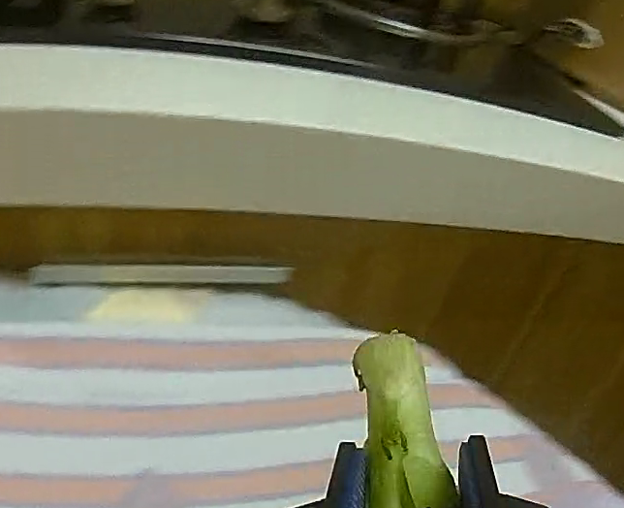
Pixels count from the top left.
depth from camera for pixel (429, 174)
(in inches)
12.6 inches from the camera.
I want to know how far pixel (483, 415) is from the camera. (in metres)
Maybe 0.300 metres.
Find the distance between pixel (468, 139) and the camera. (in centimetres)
Approximately 32.7 centimetres.
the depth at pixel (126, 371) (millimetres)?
The camera is 266 millimetres from pixel (126, 371).
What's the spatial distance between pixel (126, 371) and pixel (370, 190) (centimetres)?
About 15.5 centimetres apart.
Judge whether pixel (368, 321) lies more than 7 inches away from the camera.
yes
